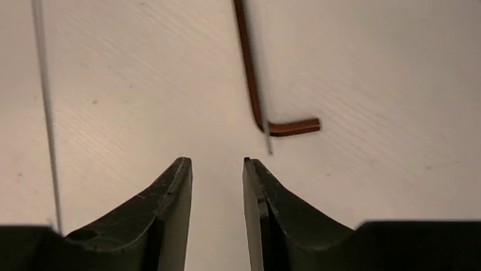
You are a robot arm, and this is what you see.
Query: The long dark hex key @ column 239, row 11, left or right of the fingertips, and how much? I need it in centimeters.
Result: Close to 1.3 cm right.
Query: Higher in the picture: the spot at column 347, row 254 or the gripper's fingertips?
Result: The gripper's fingertips are higher in the picture.
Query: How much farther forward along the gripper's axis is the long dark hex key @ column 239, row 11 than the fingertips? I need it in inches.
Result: 4.3 in or so.
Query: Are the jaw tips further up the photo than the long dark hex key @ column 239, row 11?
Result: No.
